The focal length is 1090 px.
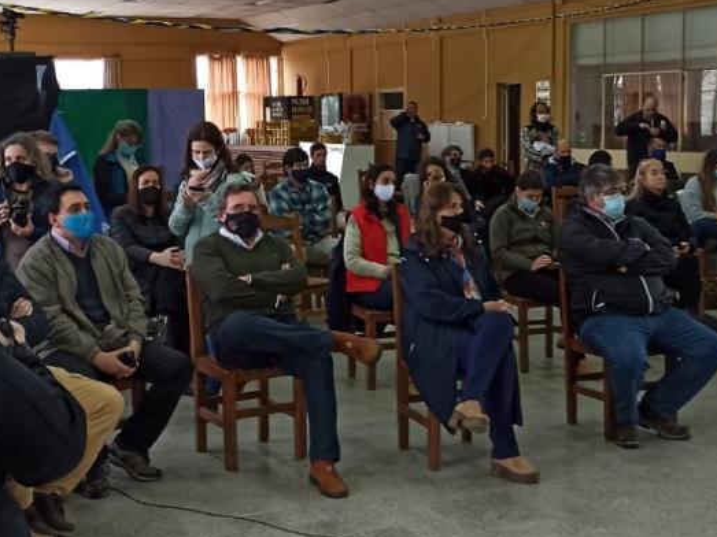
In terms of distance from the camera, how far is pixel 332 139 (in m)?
16.8

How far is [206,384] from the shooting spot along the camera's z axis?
4.65 metres

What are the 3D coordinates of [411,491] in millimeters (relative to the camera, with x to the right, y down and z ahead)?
(190, 789, 3873)

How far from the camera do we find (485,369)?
156 inches

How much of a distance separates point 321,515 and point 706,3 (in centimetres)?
898

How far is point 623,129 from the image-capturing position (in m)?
10.3

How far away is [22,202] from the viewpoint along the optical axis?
4673 millimetres

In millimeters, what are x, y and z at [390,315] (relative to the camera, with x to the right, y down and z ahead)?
(146, 219, 5053)

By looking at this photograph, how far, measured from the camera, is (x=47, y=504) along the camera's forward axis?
11.4 ft

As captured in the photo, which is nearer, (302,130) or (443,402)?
(443,402)

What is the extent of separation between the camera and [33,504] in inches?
135

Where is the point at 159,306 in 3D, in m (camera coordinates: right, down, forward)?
(-0.92, 0.17, 5.09)

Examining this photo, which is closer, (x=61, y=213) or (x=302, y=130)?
(x=61, y=213)

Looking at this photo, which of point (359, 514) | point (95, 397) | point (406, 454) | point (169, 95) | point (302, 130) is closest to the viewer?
point (95, 397)

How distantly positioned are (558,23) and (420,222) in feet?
31.4

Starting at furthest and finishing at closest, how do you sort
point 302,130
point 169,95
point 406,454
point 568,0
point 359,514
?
point 302,130, point 568,0, point 169,95, point 406,454, point 359,514

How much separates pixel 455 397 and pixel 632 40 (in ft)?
29.7

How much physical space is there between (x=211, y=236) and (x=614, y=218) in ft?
5.59

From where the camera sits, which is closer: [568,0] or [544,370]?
[544,370]

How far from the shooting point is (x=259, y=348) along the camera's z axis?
13.1 feet

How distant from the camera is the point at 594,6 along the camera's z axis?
1252cm

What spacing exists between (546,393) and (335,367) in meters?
1.21

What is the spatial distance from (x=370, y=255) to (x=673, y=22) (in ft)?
24.8
